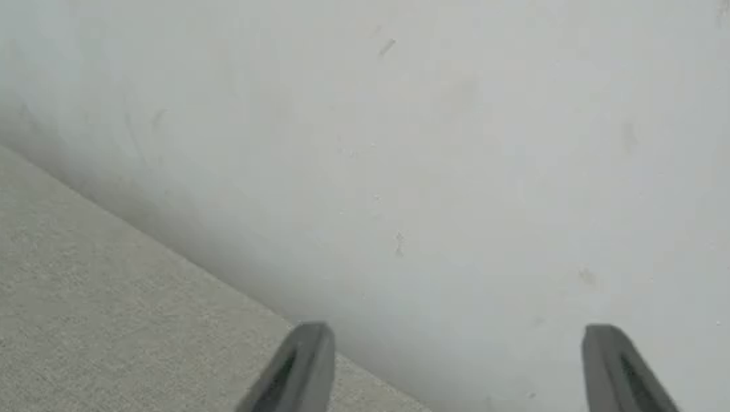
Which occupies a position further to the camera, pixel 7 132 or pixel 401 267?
pixel 7 132

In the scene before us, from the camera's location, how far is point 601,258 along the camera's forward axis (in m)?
0.344

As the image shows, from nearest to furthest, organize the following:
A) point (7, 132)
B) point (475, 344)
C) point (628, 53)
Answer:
point (628, 53)
point (475, 344)
point (7, 132)

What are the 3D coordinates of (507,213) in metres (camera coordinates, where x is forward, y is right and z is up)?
(0.373, 0.082, -0.004)

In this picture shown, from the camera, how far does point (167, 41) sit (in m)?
0.503

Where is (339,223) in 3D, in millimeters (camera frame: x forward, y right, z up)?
(460, -17, -13)

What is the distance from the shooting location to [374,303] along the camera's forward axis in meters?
0.465

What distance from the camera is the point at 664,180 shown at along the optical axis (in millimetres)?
311

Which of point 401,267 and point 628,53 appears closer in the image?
point 628,53

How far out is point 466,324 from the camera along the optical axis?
418mm

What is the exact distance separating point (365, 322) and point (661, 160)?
9.70 inches

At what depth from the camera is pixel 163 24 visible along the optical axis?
50.0 cm

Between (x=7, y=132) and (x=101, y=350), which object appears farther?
(x=7, y=132)

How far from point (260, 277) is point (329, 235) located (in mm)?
94

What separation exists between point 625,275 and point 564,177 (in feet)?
0.205

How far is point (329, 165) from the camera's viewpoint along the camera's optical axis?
1.466ft

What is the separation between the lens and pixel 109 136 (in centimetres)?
58.6

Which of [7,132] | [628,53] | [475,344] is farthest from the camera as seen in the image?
[7,132]

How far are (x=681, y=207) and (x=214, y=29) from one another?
1.046 feet

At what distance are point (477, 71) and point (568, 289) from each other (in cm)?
13.0

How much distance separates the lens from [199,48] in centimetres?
48.5

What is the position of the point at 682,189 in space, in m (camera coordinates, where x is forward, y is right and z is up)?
(0.306, 0.154, 0.009)
